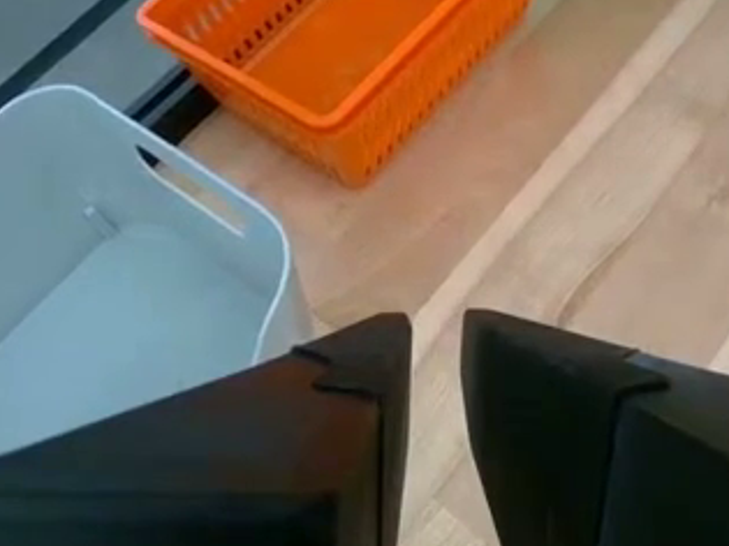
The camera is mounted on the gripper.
The point at column 593, row 156 is less than 8 in from camera, true? -> no
Tell me the distance from the viewpoint to the pale basket @ column 77, row 315. -> The pale basket @ column 77, row 315 sits about 12.6 in away.
Depth estimate for the point at column 308, row 246, please. -> It's 12.5 in away.
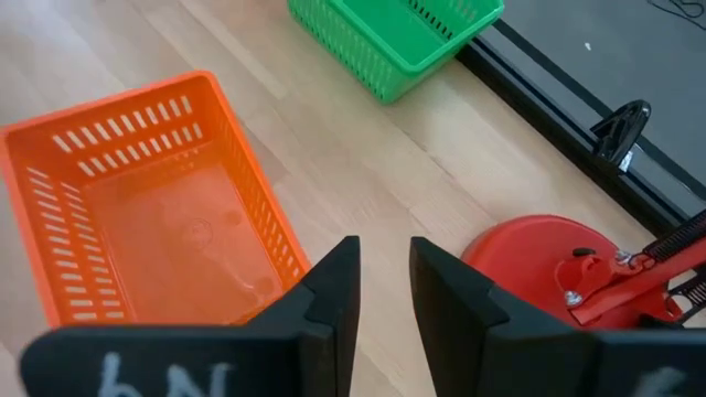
The orange basket @ column 154, row 221 is less than 21 in from camera, true? -> yes
Tell me the distance from the viewpoint to the point at column 428, row 153. -> The point at column 428, row 153 sits about 11.4 in away.
Depth estimate for the point at column 462, row 124, please. -> It's 12.1 in away.
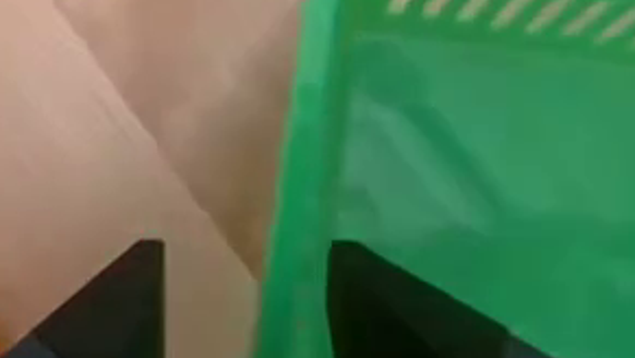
The point at column 579, row 258 is less than 4.5 in from camera, true? -> no
Tell me the distance from the viewpoint to the point at column 526, row 79. -> The point at column 526, row 79 sits about 6.5 in away.
Depth estimate for the point at column 84, row 55, please. -> It's 6.0 in away.
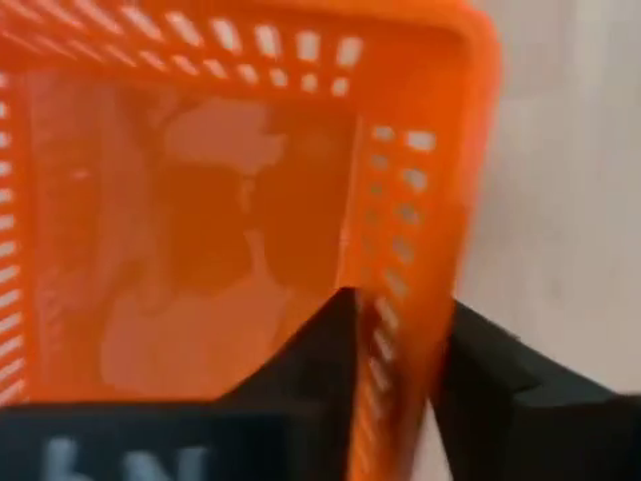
The point at column 418, row 311 is less than 5.3 in from camera, true? -> yes
Tell me the distance from the viewpoint to the side wall @ column 406, row 307. -> The side wall @ column 406, row 307 sits about 3.5 in away.
Depth estimate for the point at column 175, row 95, please. -> It's 4.9 in away.
